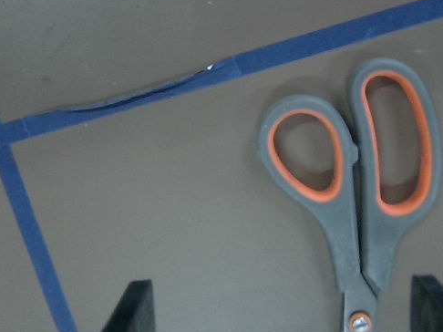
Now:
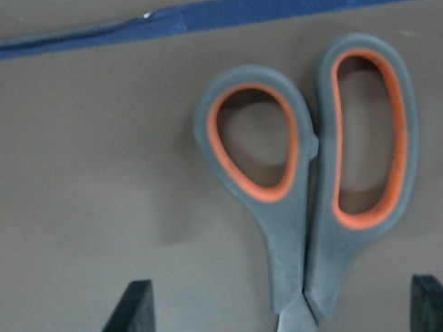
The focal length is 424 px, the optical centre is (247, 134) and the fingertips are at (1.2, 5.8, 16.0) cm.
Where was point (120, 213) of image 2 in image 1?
[206, 225]
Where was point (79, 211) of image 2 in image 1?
[174, 226]
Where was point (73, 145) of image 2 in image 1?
[164, 175]
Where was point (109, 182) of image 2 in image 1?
[195, 201]
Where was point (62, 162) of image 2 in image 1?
[157, 189]
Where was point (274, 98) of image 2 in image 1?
[318, 118]
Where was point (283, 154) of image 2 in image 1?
[331, 162]
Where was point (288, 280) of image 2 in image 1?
[347, 264]
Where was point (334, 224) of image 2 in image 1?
[380, 214]
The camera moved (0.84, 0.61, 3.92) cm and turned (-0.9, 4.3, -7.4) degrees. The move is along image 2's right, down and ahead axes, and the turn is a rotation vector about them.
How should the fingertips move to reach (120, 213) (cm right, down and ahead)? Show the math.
Match in image 1: (206, 225)
Lens distortion: small
With the camera's turn undone = (206, 225) rotated by (0.9, -4.3, 7.4) degrees = (163, 211)
Disparity in x = 163 - 120 = 43 px
Pixels from centre = 163 - 247 = -84 px
Depth = (focal length * move right - pixels from centre * move ahead) / disparity = (424 * 0.84 - (-84) * 3.92) / 43 = (356.16 - (-329.28)) / 43 = 685.44 / 43 = 15.9 cm
Right of the camera = (x - centre x) * depth / focal length = (120 - 247) * 15.9 / 424 = -4.8 cm
Down from the camera = (y - centre y) * depth / focal length = (213 - 134) * 15.9 / 424 = 3.0 cm
Offset = (right, down, depth) - fingertips = (-4.8, 3.0, 15.9) - (1.2, 5.8, 16.0) = (-6.0, -2.8, -0.1) cm
Between the fingers? no
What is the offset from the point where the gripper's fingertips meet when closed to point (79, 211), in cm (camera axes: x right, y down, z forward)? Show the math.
Match in image 1: (174, 226)
Lens distortion: small
With the camera's turn undone = (174, 226) rotated by (0.9, -4.3, 7.4) degrees = (130, 208)
Disparity in x = 130 - 79 = 51 px
Pixels from centre = 130 - 247 = -117 px
Depth = (focal length * move right - pixels from centre * move ahead) / disparity = (424 * 0.84 - (-117) * 3.92) / 51 = (356.16 - (-458.64)) / 51 = 814.8 / 51 = 16.0 cm
Right of the camera = (x - centre x) * depth / focal length = (79 - 247) * 16.0 / 424 = -6.3 cm
Down from the camera = (y - centre y) * depth / focal length = (211 - 134) * 16.0 / 424 = 2.9 cm
Offset = (right, down, depth) - fingertips = (-6.3, 2.9, 16.0) - (1.2, 5.8, 16.0) = (-7.5, -2.9, 0.0) cm
Between the fingers? no
